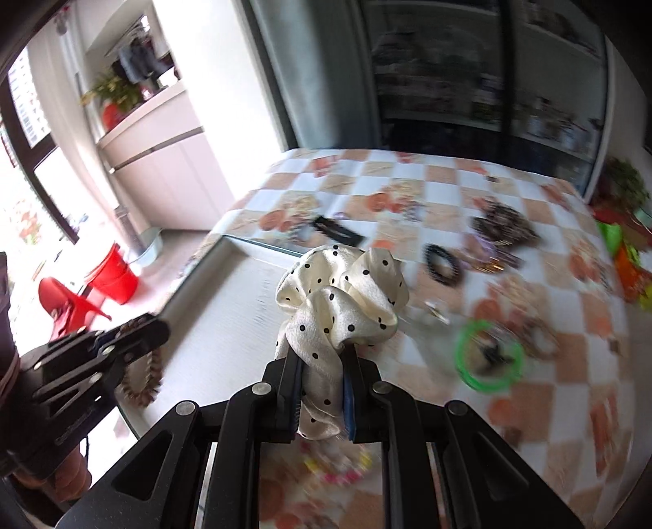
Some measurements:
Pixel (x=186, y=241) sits 1.42 m from the camera.
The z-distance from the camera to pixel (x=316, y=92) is 0.45 m.
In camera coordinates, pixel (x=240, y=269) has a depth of 0.34 m.
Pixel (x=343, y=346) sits 0.10 m from the camera.
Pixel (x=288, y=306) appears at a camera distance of 0.14 m.
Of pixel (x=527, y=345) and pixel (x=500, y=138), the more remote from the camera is pixel (x=500, y=138).
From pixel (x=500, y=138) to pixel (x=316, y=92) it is 0.66 m.
